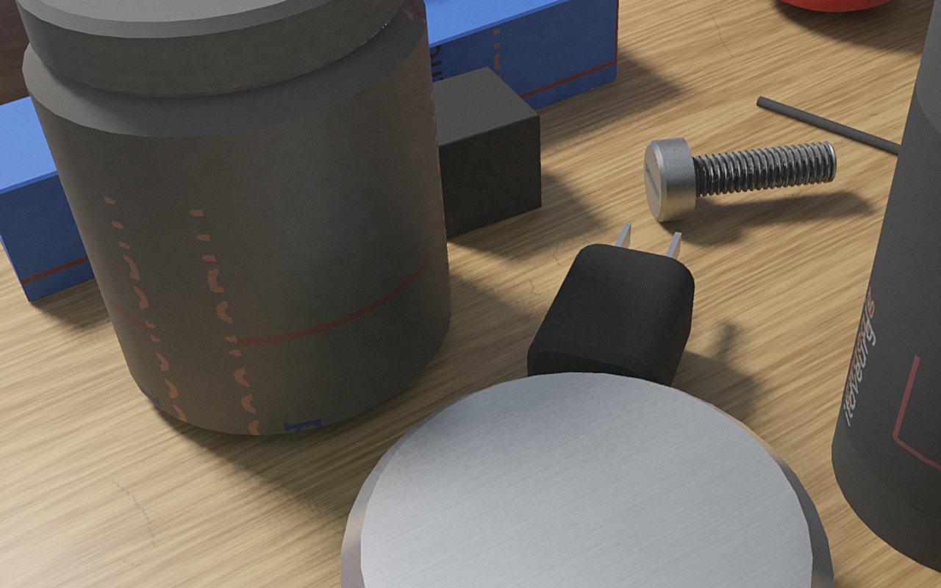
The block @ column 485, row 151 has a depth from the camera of 30 centimetres.
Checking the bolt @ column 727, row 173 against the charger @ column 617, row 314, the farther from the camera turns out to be the bolt.
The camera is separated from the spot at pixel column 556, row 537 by 19 centimetres.
